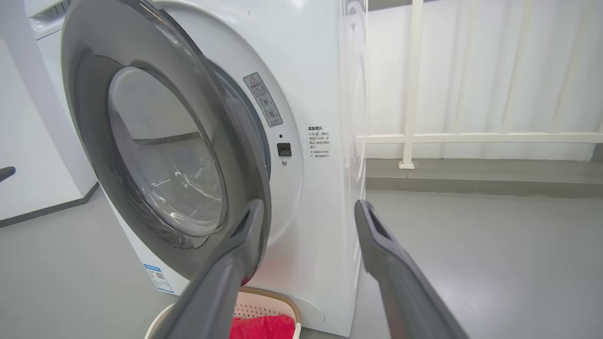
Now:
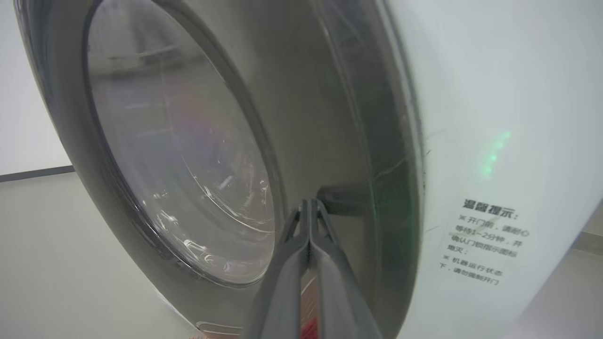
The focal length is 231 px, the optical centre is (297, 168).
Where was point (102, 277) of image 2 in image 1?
[86, 294]
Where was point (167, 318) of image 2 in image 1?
[158, 303]
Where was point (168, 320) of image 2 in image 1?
[160, 303]
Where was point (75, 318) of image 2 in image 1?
[71, 327]
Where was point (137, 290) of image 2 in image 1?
[125, 293]
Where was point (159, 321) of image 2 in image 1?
[152, 307]
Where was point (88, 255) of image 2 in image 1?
[66, 282]
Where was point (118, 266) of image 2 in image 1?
[99, 283]
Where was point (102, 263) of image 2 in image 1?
[83, 285]
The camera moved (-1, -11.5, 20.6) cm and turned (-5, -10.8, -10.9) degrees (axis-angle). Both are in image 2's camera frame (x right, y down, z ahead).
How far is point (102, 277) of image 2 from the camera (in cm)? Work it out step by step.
Match in image 1: (86, 294)
Lens distortion: too large to triangulate
Depth by eye ≈ 69.8 cm
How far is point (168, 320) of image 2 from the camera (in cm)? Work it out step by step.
Match in image 1: (160, 303)
Lens distortion: small
Corrected for the turn = (160, 303) rotated by (5, 10.8, 10.9) degrees = (200, 246)
Disparity in y = 246 - 320 = -74 px
Pixels from centre = 246 - 168 = 78 px
Depth = (focal length · move down - pixels from centre · move ahead) / disparity = (231 · (-11.5) - 78 · 20.6) / (-74) = (-2656.5 - 1606.8) / (-74) = -4263.3 / (-74) = 57.6 cm
